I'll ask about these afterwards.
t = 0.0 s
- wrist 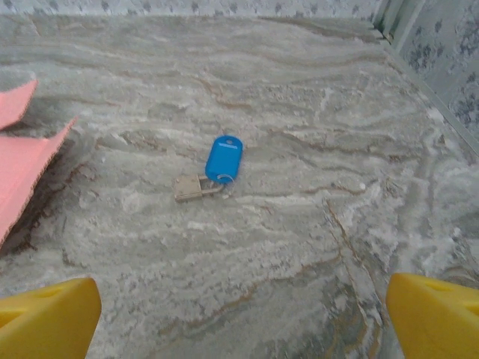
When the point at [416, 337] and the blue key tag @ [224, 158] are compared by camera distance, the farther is the blue key tag @ [224, 158].
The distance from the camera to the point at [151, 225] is 7 in.
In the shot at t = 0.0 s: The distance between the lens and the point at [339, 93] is 11 in.
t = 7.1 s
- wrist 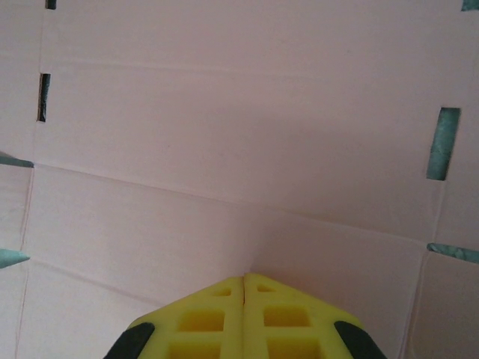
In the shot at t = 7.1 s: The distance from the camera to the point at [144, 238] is 4 in.
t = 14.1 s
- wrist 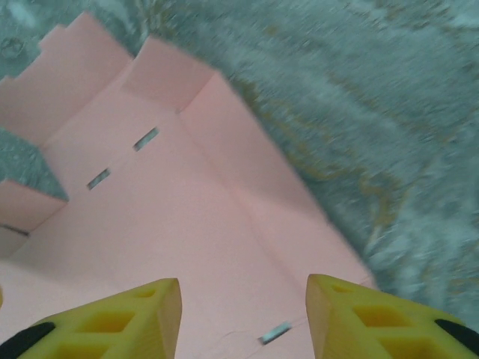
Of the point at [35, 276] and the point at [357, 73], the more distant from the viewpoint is the point at [35, 276].
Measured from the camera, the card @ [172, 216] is 7 in away.
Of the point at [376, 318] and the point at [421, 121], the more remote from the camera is the point at [421, 121].
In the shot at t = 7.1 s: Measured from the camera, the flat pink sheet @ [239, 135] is 4 in away.
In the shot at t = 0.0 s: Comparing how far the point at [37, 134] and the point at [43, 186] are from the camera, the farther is the point at [37, 134].
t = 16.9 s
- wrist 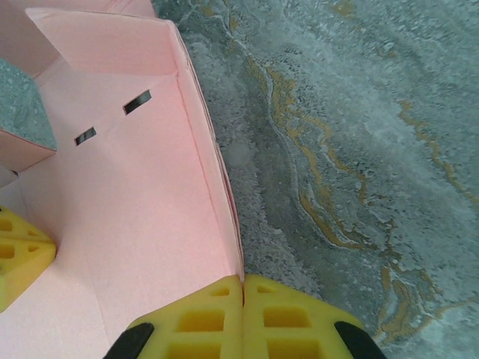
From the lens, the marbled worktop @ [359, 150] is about 5 in away.
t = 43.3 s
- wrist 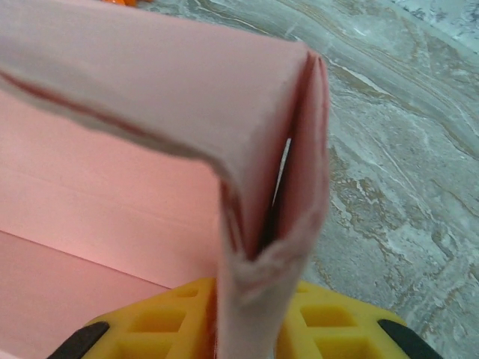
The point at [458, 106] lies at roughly 11 in from the camera.
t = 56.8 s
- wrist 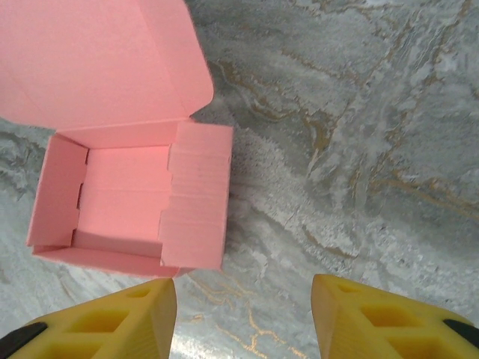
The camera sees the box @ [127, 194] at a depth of 11 in.
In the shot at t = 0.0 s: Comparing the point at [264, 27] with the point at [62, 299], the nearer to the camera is the point at [62, 299].
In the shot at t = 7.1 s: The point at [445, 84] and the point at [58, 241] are 6 in apart.
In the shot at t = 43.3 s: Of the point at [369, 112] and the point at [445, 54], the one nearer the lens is the point at [369, 112].
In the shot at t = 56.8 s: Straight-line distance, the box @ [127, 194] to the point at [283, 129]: 6 in.
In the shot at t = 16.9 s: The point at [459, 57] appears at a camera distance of 4 in.
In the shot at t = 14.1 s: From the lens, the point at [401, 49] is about 6 in away.
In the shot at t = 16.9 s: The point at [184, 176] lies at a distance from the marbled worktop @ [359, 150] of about 3 in.
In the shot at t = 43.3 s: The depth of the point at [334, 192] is 9 in.
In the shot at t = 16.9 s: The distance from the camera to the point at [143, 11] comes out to 6 in.
